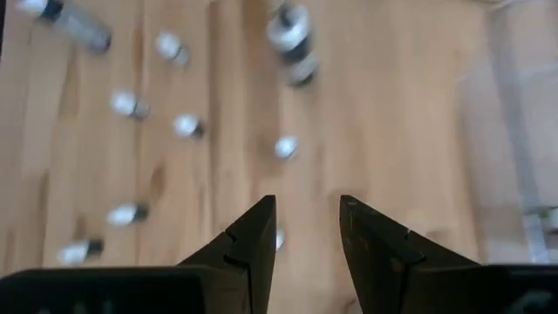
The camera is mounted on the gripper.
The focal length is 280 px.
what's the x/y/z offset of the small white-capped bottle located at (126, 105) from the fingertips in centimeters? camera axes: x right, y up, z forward (-18.5, 7.9, 20.8)
